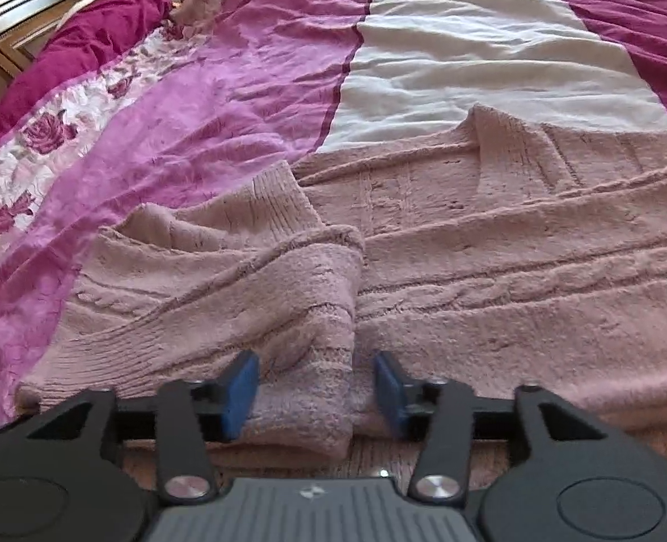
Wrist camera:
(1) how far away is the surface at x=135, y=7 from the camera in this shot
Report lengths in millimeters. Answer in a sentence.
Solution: From where the picture was taken, the surface at x=135, y=7 is about 958 mm away.
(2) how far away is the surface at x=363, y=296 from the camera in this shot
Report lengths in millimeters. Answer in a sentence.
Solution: From where the picture was taken, the surface at x=363, y=296 is about 206 mm away.
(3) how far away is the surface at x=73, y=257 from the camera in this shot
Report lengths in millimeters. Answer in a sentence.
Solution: From where the picture was taken, the surface at x=73, y=257 is about 343 mm away.
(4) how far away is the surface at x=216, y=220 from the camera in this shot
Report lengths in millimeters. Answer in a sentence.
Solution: From where the picture was taken, the surface at x=216, y=220 is about 308 mm away.
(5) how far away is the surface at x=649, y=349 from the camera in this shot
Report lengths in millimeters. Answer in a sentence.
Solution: From where the picture was taken, the surface at x=649, y=349 is about 136 mm away.
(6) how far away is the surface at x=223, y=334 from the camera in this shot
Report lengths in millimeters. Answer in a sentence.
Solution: From where the picture was taken, the surface at x=223, y=334 is about 194 mm away.
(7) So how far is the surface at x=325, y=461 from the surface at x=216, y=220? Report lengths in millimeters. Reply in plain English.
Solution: Straight-line distance, the surface at x=325, y=461 to the surface at x=216, y=220: 213 mm.
